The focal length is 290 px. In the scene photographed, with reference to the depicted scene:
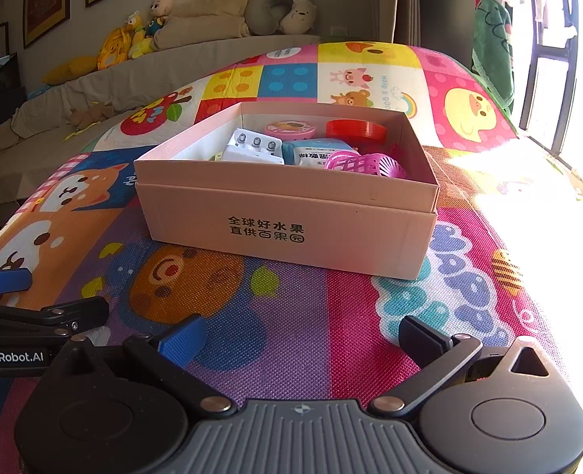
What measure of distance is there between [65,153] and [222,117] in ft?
3.057

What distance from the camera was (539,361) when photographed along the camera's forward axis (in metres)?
0.061

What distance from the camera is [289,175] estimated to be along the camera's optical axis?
15.9 centimetres

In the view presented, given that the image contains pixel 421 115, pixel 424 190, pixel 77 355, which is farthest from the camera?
pixel 421 115

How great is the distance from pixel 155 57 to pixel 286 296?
1.438 meters

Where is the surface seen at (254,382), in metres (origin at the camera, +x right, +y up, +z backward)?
(-0.018, -0.070, -0.129)

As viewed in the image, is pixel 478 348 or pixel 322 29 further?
pixel 322 29

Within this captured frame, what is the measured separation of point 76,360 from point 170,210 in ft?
0.453

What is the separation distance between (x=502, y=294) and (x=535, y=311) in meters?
0.030

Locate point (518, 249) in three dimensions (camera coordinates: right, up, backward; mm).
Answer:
(199, -9, -201)

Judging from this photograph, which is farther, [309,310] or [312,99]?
[312,99]

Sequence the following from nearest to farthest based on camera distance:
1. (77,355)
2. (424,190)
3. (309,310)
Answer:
(77,355) → (424,190) → (309,310)

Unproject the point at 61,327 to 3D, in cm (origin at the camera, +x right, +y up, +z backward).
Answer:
(-11.0, -4.1, -10.3)

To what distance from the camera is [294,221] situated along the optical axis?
0.173 m

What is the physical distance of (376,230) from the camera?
0.537ft

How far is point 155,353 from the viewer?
0.076 metres

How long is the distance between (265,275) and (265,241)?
0.072 ft

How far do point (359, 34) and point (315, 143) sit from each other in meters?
1.205

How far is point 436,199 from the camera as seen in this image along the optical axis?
0.477 feet

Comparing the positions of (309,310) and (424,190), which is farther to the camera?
(309,310)

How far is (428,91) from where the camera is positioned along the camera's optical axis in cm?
44.4

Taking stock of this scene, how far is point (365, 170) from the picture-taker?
6.98 inches

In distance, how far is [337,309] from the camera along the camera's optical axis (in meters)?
0.165
